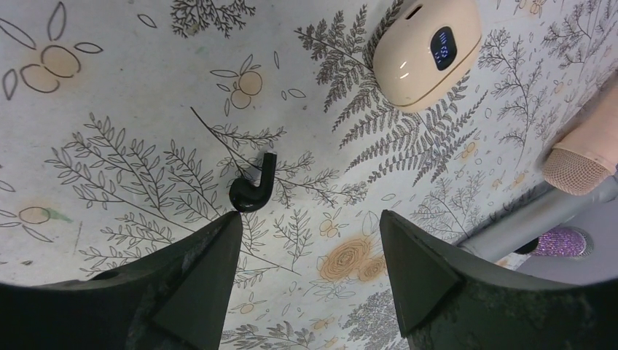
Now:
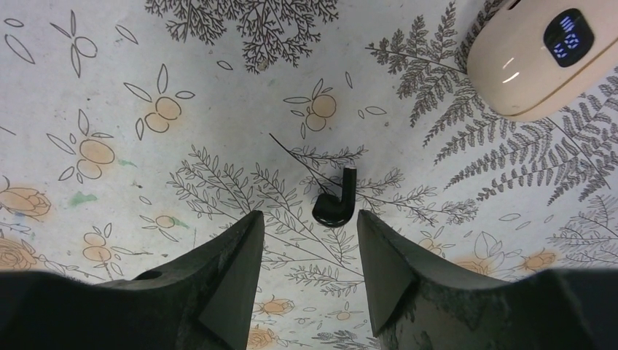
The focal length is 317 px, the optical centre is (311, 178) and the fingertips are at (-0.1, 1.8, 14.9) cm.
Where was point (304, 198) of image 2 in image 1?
[220, 181]
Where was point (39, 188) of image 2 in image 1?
out of view
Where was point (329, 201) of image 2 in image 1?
[246, 185]
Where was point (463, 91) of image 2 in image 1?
[366, 84]
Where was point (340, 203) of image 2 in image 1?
[258, 187]
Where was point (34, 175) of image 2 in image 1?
out of view
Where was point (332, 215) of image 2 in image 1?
[249, 200]
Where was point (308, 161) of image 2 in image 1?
[229, 140]
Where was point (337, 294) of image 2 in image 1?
[243, 286]
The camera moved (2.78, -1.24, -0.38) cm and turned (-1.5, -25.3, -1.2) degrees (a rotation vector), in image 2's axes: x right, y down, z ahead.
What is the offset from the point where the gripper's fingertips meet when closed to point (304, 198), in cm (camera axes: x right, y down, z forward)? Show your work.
Match in image 1: (220, 181)
Lens distortion: small
Without the rotation = (220, 181) rotated by (1.5, 25.3, 1.2) degrees = (363, 172)
Shift in x = 363 - 304 = 59 px
Pixels from centre = 363 - 311 = 52 px
Depth = (focal length * move right - pixels from centre * move ahead) / shift = (317 * 2.78 - 52 * (-0.38)) / 59 = (881.26 - (-19.76)) / 59 = 901.02 / 59 = 15.3 cm
Right of the camera = (x - centre x) * depth / focal length = (304 - 311) * 15.3 / 317 = -0.3 cm
Down from the camera = (y - centre y) * depth / focal length = (198 - 178) * 15.3 / 317 = 1.0 cm
From the fingertips = (right, down, depth) - fingertips = (-0.3, 1.0, 15.3) - (-0.1, 1.8, 14.9) = (-0.2, -0.8, 0.4) cm
Is that point where the fingertips would close? maybe
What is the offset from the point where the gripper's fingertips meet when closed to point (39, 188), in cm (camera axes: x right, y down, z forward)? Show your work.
Match in image 1: out of view, so can't triangulate
Estimated depth ≈ 13.4 cm
Right of the camera ≈ -11.7 cm
Down from the camera ≈ 0.4 cm
From the fingertips = (right, down, depth) - fingertips = (-11.7, 0.4, 13.4) - (-0.1, 1.8, 14.9) = (-11.6, -1.4, -1.5) cm
Is that point where the fingertips would close? no
